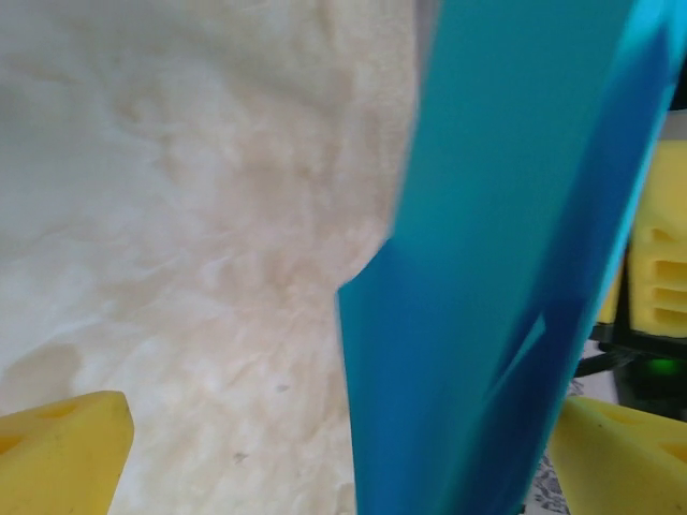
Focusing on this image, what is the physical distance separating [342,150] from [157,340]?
0.808 feet

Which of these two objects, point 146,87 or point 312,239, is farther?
point 312,239

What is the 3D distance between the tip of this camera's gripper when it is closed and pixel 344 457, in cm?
31.5

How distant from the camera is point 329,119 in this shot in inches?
13.61

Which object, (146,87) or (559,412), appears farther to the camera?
(146,87)

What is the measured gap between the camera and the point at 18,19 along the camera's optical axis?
13.1 cm

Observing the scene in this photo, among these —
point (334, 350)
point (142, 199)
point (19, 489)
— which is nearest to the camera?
point (19, 489)

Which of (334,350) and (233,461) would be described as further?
(334,350)

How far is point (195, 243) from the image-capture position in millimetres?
204

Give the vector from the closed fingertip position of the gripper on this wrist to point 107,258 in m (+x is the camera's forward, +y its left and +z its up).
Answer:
(0.067, 0.088, 0.035)

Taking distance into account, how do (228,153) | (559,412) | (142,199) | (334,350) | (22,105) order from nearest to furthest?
(559,412) < (22,105) < (142,199) < (228,153) < (334,350)

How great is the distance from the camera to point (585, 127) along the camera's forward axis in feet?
0.271

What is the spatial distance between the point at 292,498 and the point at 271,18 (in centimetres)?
31.8

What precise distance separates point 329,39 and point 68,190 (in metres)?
0.267

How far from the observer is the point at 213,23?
214mm

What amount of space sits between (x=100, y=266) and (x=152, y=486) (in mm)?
98

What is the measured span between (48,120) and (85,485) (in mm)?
118

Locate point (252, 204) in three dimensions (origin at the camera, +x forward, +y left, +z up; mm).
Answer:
(247, 49, 33)

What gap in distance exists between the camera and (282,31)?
0.912 feet

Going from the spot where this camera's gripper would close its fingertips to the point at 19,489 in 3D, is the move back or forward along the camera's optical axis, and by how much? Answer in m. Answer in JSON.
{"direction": "back", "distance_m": 0.030}

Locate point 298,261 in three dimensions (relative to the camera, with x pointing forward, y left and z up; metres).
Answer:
(0.300, 0.027, 0.000)

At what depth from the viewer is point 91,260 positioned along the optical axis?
154 mm

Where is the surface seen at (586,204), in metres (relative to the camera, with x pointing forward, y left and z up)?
(0.082, -0.049, 0.011)

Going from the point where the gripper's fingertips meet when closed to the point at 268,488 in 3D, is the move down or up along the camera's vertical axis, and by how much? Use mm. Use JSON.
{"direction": "down", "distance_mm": 109}

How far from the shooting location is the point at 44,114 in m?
0.138

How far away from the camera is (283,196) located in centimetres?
28.0

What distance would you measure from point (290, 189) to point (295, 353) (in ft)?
0.372
